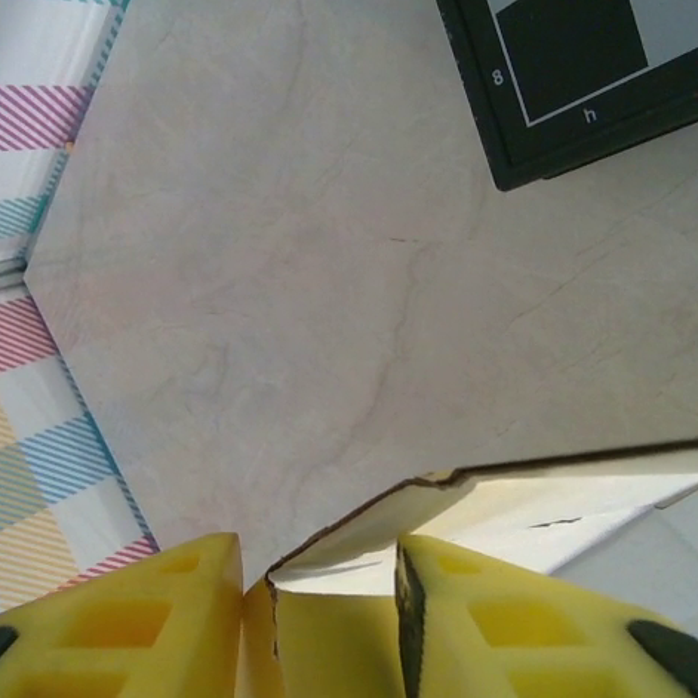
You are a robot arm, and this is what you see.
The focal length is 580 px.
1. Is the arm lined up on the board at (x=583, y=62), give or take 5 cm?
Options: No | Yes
No
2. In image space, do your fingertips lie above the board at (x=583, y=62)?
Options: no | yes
no
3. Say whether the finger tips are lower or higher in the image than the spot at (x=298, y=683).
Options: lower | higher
higher
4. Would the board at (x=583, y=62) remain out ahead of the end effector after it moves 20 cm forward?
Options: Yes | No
No
